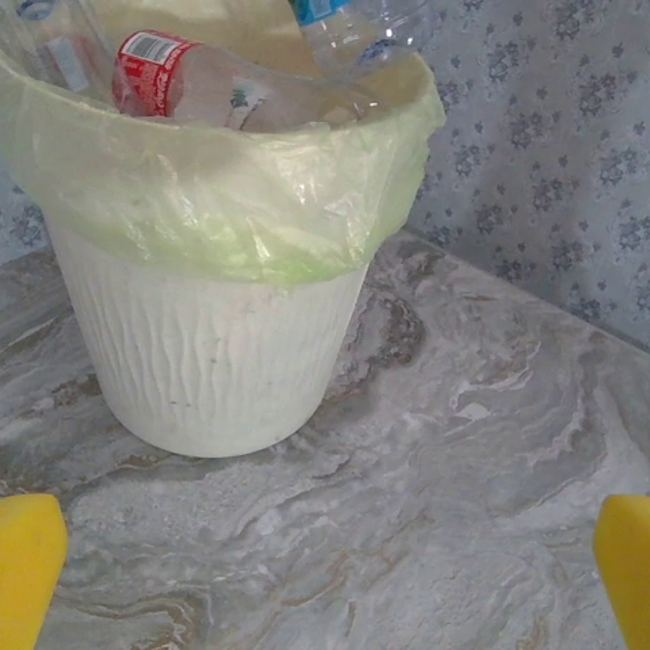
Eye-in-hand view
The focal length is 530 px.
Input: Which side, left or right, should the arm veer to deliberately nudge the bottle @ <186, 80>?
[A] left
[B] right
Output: A
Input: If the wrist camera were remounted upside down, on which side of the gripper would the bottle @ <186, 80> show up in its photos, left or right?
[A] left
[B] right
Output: B
